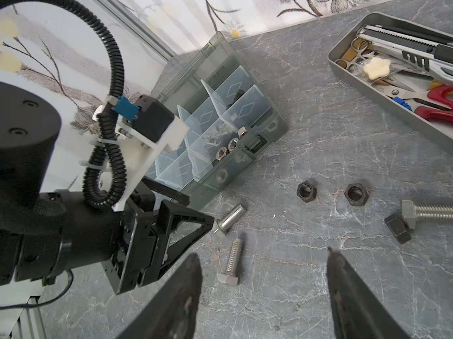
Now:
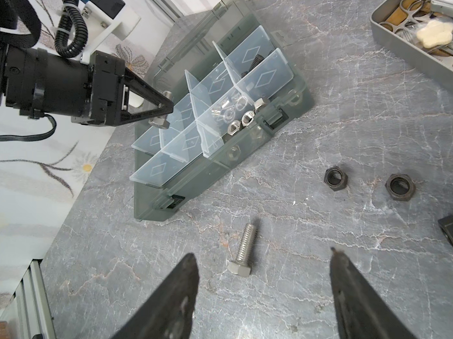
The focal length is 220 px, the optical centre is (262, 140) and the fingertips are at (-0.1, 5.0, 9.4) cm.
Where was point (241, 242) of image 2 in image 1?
[230, 255]
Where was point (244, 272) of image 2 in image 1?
[232, 281]
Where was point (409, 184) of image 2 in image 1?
[362, 191]
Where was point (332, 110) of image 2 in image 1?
[303, 134]
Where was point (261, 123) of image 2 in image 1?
[243, 148]
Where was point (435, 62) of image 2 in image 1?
[377, 93]
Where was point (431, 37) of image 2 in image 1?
[374, 71]
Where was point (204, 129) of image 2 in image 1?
[195, 156]
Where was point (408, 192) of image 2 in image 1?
[361, 198]
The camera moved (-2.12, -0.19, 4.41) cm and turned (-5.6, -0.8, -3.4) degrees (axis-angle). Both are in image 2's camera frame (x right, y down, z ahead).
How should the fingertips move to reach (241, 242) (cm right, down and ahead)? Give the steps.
Match in image 1: (230, 255)
Lens distortion: small, but non-square pixels can throw off triangulation
Depth by eye ~ 25.0 cm
Right of the camera ~ -2.3 cm
Down from the camera ~ 10.9 cm
From the fingertips = (right, down, depth) - fingertips = (-2.3, 10.9, 25.0) - (-0.1, 5.0, 9.4) = (-2.2, 5.9, 15.6) cm
Between the fingers? no
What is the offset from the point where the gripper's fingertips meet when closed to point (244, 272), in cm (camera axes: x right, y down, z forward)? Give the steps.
Match in image 1: (232, 281)
Lens distortion: small
Without the rotation = (232, 281) rotated by (5.6, 0.8, 3.4) degrees = (229, 250)
Disparity in y = 250 - 272 = -22 px
Pixels from centre = 250 - 140 = 110 px
Depth = (focal length * move down - pixels from centre * move ahead) / disparity = (220 * (-0.19) - 110 * 4.41) / (-22) = (-41.8 - 485.1) / (-22) = -526.9 / (-22) = 23.9 cm
Right of the camera ~ -2.0 cm
Down from the camera ~ 13.4 cm
From the fingertips = (right, down, depth) - fingertips = (-2.0, 13.4, 23.9) - (-0.1, 5.0, 9.4) = (-1.9, 8.4, 14.5) cm
Between the fingers? no
